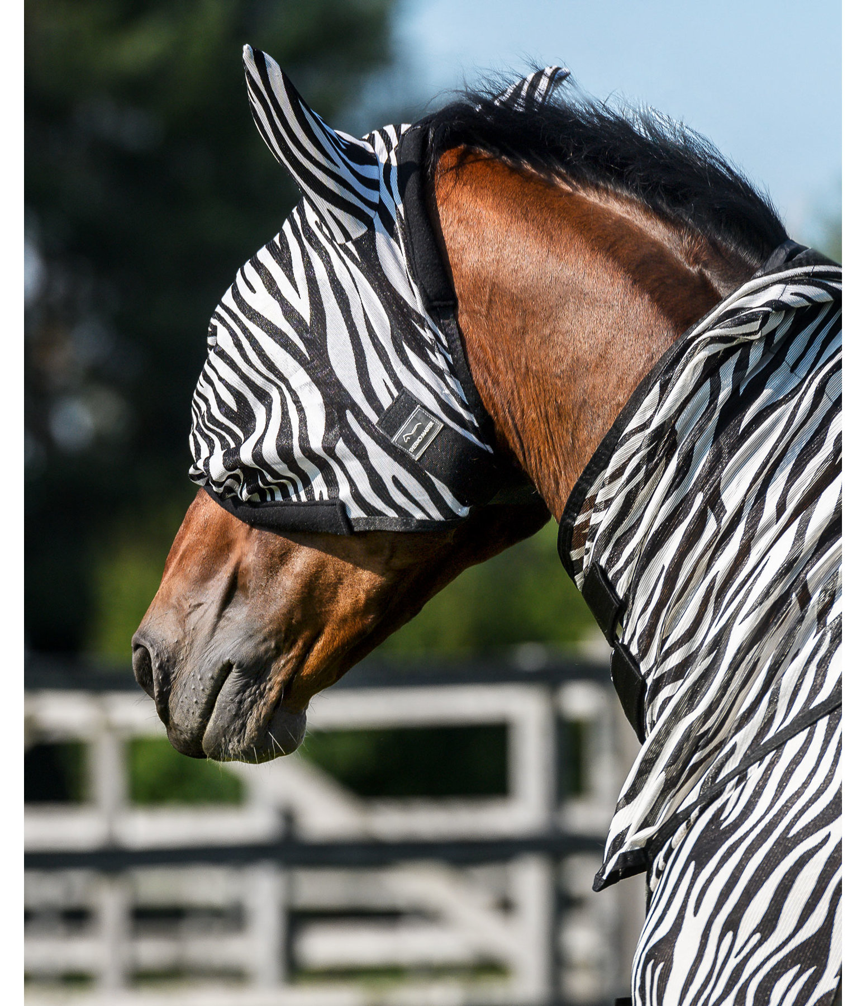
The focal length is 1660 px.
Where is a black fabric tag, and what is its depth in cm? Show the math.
Location: (442, 450)
Edge pixels: (387, 407), (495, 493)
Size in pixels = √((495 − 387)² + (493 − 407)²) = 138 px
Actual size ≈ 12.5 cm
Depth = focal length × actual size ÷ size in pixels = 1660 × 12.5 ÷ 138 = 150.4 cm
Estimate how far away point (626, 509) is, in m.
1.423
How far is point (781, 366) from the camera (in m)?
1.380
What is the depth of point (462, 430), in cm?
151.3
